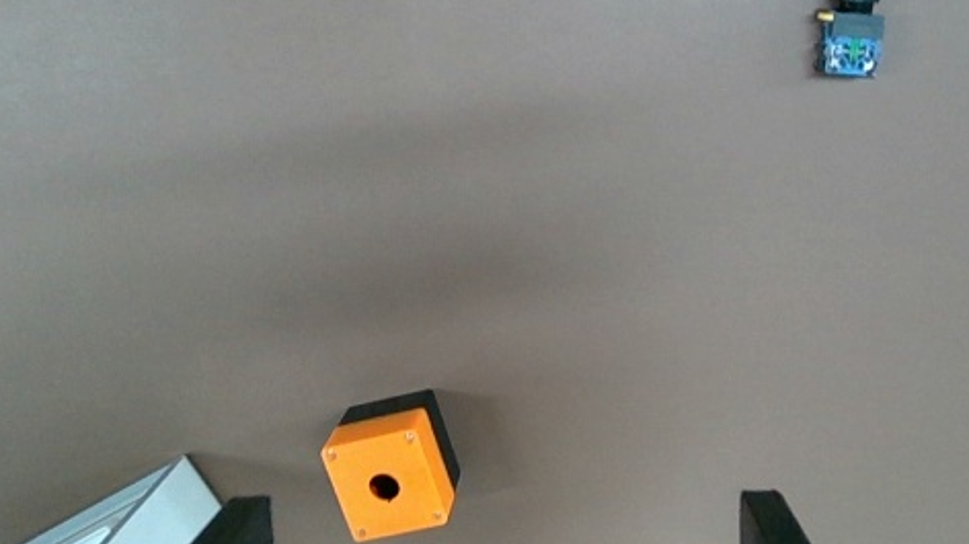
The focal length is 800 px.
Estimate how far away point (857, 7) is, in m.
0.503
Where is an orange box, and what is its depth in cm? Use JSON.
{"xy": [386, 456], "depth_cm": 55.6}
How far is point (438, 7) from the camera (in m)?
0.538
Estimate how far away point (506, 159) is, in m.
0.562
